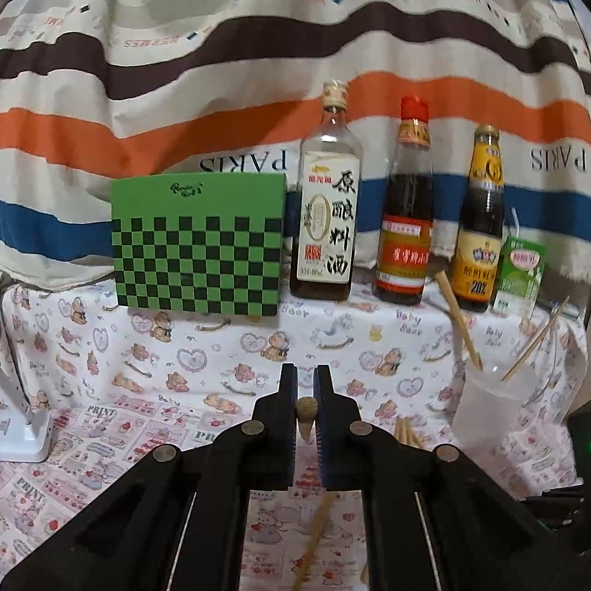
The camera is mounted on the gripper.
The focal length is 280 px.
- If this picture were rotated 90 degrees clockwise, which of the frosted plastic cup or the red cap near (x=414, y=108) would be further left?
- The frosted plastic cup.
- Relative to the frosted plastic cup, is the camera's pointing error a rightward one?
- No.
